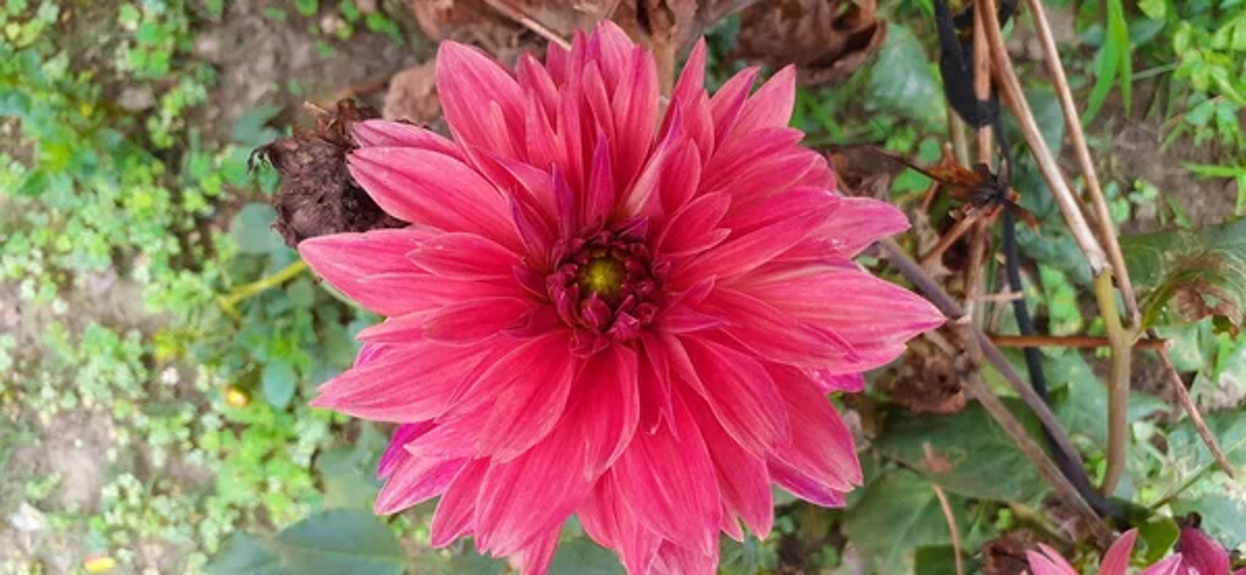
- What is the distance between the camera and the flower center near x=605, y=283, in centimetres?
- 30.3 cm
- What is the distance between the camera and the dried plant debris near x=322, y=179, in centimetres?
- 31.3 cm
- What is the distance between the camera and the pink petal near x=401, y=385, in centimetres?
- 28.9 cm
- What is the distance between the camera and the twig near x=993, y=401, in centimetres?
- 39.1 cm
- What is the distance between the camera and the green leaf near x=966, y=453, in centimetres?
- 42.9 cm
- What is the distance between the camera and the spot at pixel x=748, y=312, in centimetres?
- 28.6 cm
